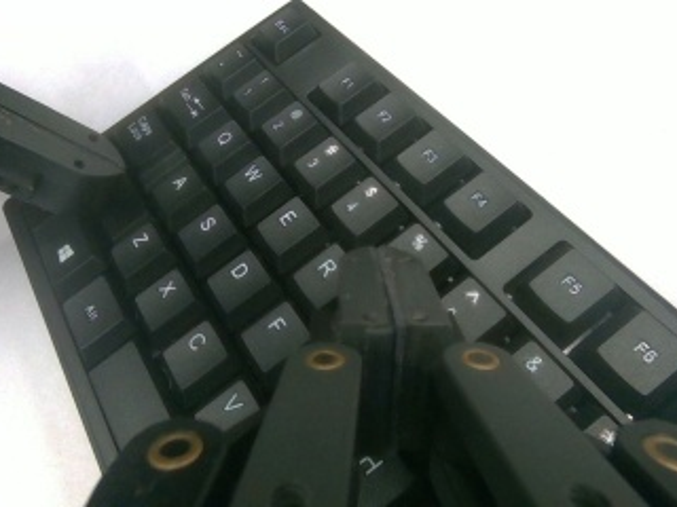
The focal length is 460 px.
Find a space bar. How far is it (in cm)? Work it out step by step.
Location: (125, 391)
Opposite edges: (103, 406), (152, 381)
Size in the image = sqrt((152 - 103)^2 + (406 - 381)^2) = 55 px
Real size ≈ 1.4 cm
Depth = focal length * real size / size in the image = 460 * 1.4 / 55 = 11.7 cm
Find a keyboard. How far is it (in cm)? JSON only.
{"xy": [297, 163], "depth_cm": 13.0}
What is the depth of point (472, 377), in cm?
6.3
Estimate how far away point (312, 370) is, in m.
0.064
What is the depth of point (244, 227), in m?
0.129
